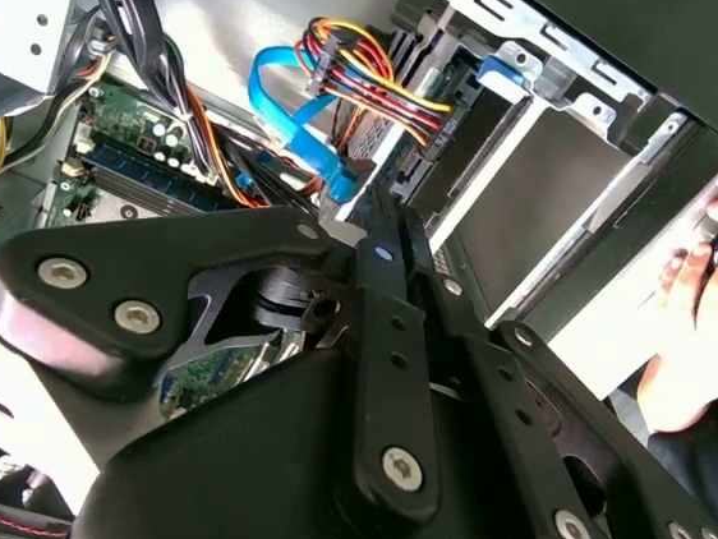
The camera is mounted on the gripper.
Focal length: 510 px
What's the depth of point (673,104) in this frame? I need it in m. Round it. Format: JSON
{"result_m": 0.17}
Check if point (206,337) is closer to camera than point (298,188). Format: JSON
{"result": true}
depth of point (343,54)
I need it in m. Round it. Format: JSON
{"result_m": 0.17}
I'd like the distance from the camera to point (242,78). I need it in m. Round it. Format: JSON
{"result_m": 0.32}
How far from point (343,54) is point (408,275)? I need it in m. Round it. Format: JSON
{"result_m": 0.09}
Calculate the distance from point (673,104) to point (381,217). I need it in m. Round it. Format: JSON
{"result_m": 0.11}
